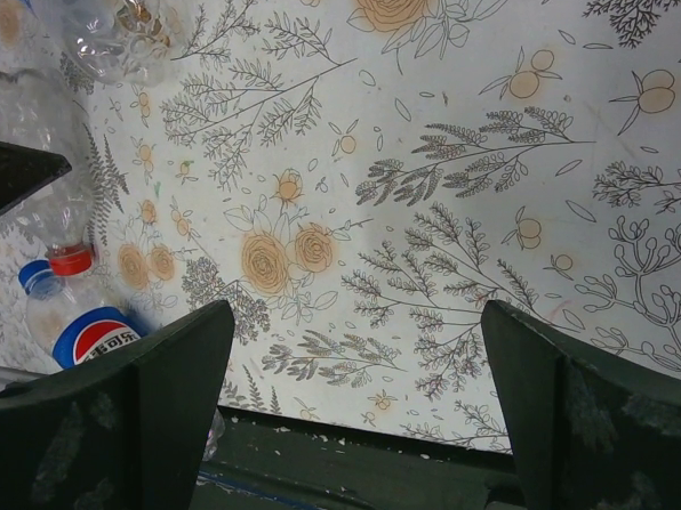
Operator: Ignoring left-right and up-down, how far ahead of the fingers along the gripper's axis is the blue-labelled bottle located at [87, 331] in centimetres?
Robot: Approximately 9.5 cm.
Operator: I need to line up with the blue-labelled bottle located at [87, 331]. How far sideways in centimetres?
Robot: 20.8 cm left.
